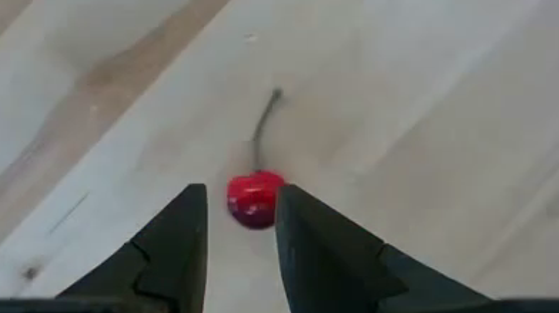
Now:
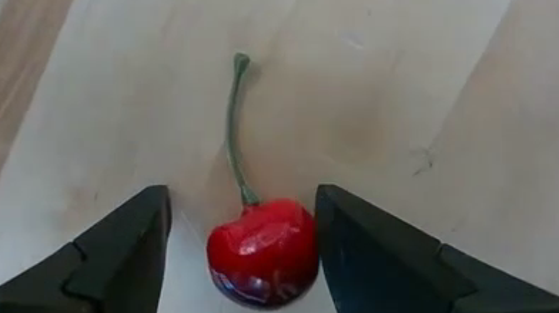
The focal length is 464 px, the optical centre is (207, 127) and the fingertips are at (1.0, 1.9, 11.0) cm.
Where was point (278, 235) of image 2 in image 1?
[263, 187]
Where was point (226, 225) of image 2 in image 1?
[241, 176]
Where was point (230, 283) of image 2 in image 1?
[236, 207]
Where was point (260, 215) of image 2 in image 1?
[259, 176]
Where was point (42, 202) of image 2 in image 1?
[141, 137]
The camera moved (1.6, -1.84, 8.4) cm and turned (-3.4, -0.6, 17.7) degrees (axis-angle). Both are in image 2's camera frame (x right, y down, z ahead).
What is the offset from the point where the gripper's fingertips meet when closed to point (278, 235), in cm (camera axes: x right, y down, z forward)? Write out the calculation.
Match in image 1: (263, 187)
Lens distortion: small
Without the rotation = (263, 187) rotated by (3.4, 0.6, -17.7) degrees = (279, 139)
Parallax in y = 139 − 235 = -96 px
Pixels from centre = 139 − 127 = 12 px
Depth = (focal length × move down − pixels from centre × move ahead) / parallax = (464 × (-1.84) − 12 × 8.4) / (-96) = (-853.76 − 100.8) / (-96) = -954.56 / (-96) = 9.9 cm
Right of the camera = (x − centre x) × depth / focal length = (278 − 207) × 9.9 / 464 = 1.5 cm
Down from the camera = (y − centre y) × depth / focal length = (235 − 127) × 9.9 / 464 = 2.3 cm
Offset = (right, down, depth) − fingertips = (1.5, 2.3, 9.9) − (1.0, 1.9, 11.0) = (0.5, 0.4, -1.1) cm
Would closing now pinch that exact spot? yes
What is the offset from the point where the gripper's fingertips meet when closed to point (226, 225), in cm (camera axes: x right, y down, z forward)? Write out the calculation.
Match in image 1: (241, 176)
Lens distortion: small
Without the rotation = (241, 176) rotated by (3.4, 0.6, -17.7) degrees = (255, 135)
Parallax in y = 135 − 225 = -90 px
Pixels from centre = 135 − 127 = 8 px
Depth = (focal length × move down − pixels from centre × move ahead) / parallax = (464 × (-1.84) − 8 × 8.4) / (-90) = (-853.76 − 67.2) / (-90) = -920.96 / (-90) = 10.2 cm
Right of the camera = (x − centre x) × depth / focal length = (226 − 207) × 10.2 / 464 = 0.4 cm
Down from the camera = (y − centre y) × depth / focal length = (225 − 127) × 10.2 / 464 = 2.2 cm
Offset = (right, down, depth) − fingertips = (0.4, 2.2, 10.2) − (1.0, 1.9, 11.0) = (-0.6, 0.3, -0.8) cm
Would closing now pinch that exact spot? yes
